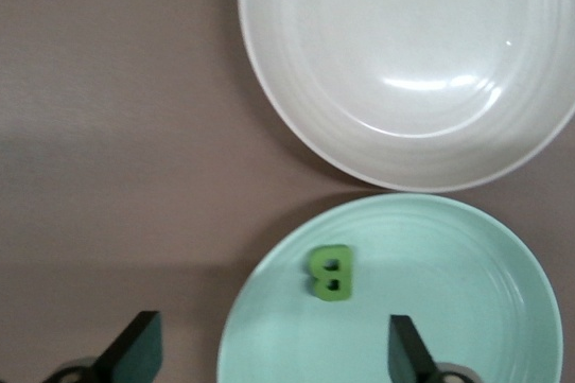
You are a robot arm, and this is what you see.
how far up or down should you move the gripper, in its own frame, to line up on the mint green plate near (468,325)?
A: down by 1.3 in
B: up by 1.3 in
A: down by 1.3 in
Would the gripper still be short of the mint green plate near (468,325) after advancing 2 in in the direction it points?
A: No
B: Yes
B: Yes
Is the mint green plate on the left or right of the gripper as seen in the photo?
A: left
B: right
B: right
